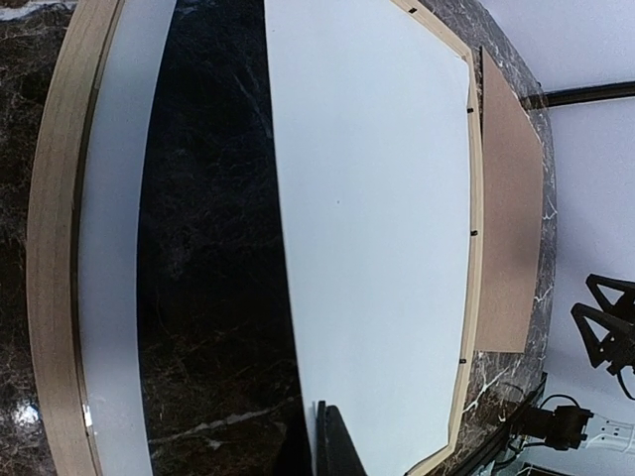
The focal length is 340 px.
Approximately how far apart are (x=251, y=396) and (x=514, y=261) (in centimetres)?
42.0

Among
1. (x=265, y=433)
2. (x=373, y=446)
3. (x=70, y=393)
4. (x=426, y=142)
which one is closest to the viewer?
(x=70, y=393)

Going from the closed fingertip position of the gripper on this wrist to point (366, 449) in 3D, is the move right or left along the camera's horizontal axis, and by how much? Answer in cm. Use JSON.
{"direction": "right", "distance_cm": 4.0}

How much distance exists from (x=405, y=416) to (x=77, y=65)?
1.017 ft

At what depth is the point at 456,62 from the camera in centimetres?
28.7

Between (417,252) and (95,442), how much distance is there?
0.774 ft

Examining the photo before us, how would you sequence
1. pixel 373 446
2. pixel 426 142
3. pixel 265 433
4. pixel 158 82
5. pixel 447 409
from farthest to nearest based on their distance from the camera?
1. pixel 447 409
2. pixel 426 142
3. pixel 373 446
4. pixel 265 433
5. pixel 158 82

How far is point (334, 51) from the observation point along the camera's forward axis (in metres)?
0.20

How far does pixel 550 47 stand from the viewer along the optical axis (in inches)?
19.89

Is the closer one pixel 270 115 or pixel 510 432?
pixel 270 115

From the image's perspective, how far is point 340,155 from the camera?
0.656 ft

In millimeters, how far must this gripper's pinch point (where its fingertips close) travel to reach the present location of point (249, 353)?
93

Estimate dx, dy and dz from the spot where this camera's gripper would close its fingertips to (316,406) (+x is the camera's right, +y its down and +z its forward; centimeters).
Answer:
(0.2, 5.2, 10.7)

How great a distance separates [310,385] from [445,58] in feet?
1.00

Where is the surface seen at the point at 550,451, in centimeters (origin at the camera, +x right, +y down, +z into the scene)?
(64.3, 56.7, 62.4)

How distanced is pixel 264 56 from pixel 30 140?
0.443ft

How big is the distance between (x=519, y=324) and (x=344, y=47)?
0.49 meters

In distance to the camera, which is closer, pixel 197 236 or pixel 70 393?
pixel 70 393

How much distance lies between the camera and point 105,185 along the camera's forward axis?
0.413 feet

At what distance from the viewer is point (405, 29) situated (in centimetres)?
24.2

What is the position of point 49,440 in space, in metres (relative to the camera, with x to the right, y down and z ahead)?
(-0.112, 0.087, 0.098)

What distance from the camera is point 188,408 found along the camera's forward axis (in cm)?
15.4

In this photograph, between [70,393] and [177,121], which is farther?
[177,121]

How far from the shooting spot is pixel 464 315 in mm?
295

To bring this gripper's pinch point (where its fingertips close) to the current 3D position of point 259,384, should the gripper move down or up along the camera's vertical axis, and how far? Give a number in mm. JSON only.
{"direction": "down", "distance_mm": 29}

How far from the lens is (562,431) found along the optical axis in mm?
442

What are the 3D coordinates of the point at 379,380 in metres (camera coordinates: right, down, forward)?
(0.049, 0.099, 0.222)
